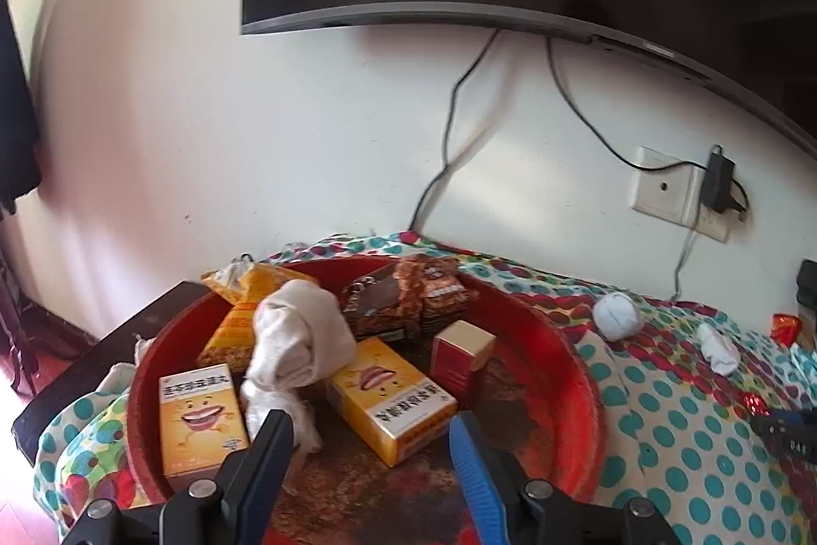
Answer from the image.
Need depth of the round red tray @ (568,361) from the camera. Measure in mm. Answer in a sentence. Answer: Looking through the camera, the round red tray @ (568,361) is about 253 millimetres away.
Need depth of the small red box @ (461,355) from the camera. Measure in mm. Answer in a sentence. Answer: Looking through the camera, the small red box @ (461,355) is about 215 millimetres away.
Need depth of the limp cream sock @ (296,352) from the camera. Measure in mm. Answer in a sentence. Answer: Looking through the camera, the limp cream sock @ (296,352) is about 193 millimetres away.
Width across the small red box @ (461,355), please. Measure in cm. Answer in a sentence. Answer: Edge to edge, the small red box @ (461,355) spans 3.2 centimetres.
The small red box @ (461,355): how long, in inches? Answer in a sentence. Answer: Measured along its longest side, the small red box @ (461,355) is about 1.8 inches.
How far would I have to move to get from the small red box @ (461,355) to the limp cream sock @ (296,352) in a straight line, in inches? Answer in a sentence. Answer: Measured in 3D, the distance from the small red box @ (461,355) to the limp cream sock @ (296,352) is 3.8 inches.
